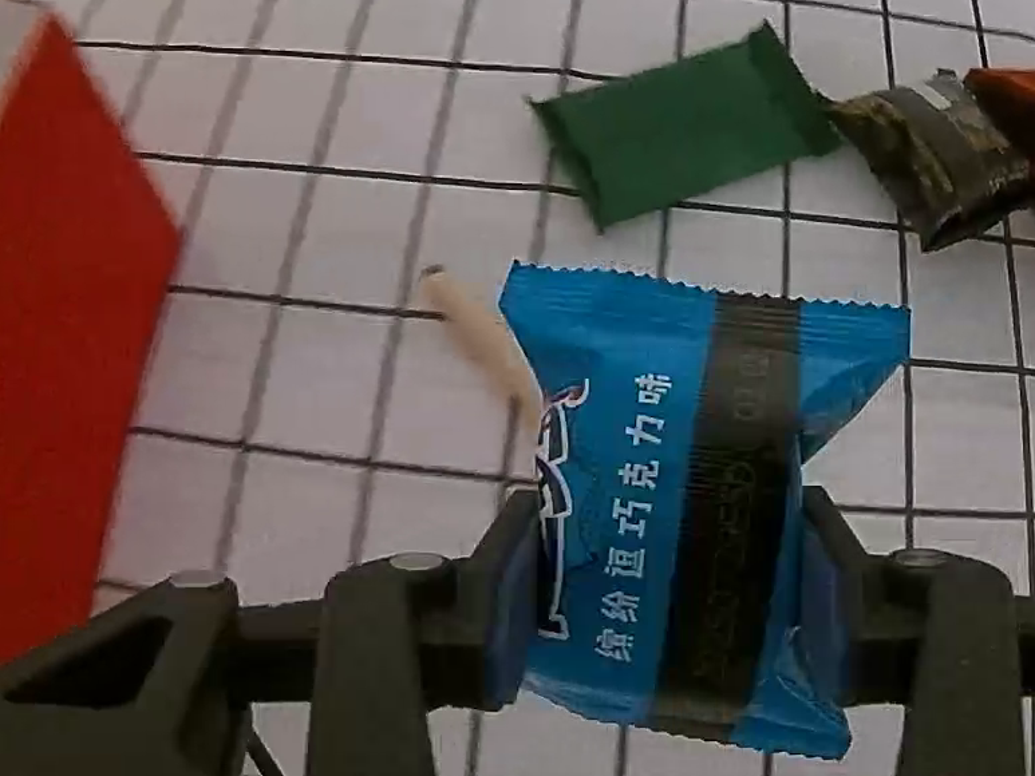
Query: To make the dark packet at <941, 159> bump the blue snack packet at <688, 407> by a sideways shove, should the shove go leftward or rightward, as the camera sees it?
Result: leftward
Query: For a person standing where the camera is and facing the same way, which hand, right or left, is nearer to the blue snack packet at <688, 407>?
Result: right
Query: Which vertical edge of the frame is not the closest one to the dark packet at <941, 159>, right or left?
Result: left
